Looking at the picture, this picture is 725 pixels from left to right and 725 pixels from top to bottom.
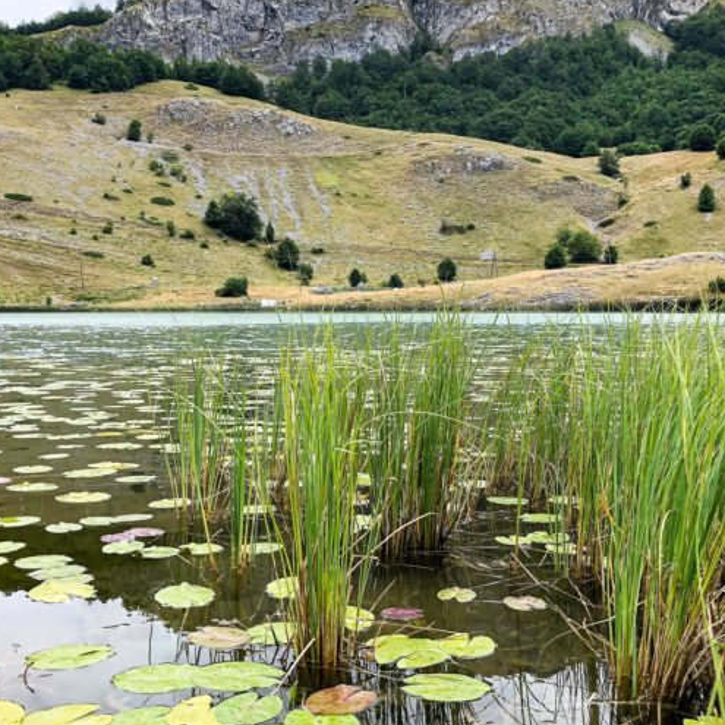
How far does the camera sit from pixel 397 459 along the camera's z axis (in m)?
3.93

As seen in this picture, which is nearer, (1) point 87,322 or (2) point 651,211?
(1) point 87,322

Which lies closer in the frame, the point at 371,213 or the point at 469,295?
the point at 469,295

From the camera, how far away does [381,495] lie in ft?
12.8

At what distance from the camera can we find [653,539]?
2.62m

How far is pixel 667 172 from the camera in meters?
74.0

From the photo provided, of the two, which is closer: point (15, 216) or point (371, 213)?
point (15, 216)

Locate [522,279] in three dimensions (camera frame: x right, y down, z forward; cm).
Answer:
(875, -459, 4061)

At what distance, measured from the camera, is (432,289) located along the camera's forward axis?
39653 millimetres

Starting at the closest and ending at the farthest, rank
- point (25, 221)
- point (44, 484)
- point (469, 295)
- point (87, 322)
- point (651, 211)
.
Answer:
point (44, 484), point (87, 322), point (469, 295), point (25, 221), point (651, 211)

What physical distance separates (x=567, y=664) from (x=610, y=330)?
7.17ft

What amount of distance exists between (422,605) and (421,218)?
69381 millimetres

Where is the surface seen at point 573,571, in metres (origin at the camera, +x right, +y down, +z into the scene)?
(1.06, 1.05, 3.76)

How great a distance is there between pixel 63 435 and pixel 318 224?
62.5 m

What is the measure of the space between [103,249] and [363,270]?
64.1 ft

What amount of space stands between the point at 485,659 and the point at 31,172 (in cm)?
6907

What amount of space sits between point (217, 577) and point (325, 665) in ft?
3.61

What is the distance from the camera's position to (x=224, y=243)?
2400 inches

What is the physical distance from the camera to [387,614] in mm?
3213

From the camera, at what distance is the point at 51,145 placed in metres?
69.5

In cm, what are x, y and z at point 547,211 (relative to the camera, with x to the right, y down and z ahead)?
(1754, -1435, 7018)

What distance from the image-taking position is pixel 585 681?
2.71 meters

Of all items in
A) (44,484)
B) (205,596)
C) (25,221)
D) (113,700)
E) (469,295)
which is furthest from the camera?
(25,221)
